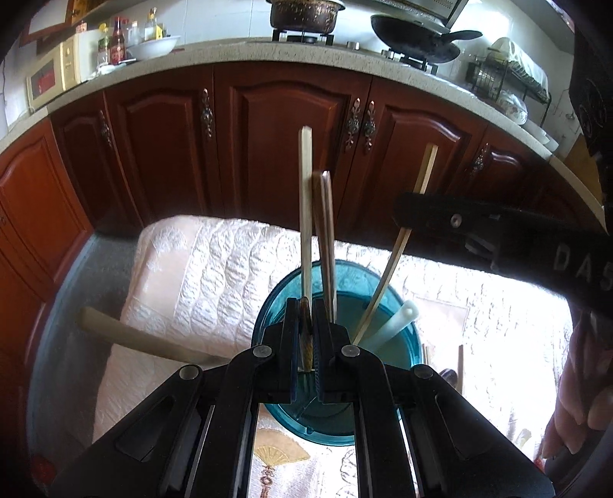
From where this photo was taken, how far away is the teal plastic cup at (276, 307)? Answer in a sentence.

I'd say 14.5 cm.

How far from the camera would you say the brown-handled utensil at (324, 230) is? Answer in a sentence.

That's 13.8 cm.

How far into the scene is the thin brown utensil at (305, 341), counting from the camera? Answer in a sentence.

Its depth is about 12.0 cm.

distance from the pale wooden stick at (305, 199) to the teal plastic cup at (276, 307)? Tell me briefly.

Best guess: 6.8 cm.

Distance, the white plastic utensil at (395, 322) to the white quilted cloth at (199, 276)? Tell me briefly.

Straight line: 22.1 cm.

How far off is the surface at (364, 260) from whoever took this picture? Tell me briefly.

Approximately 28.3 cm.

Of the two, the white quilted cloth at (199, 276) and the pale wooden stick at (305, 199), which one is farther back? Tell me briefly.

the white quilted cloth

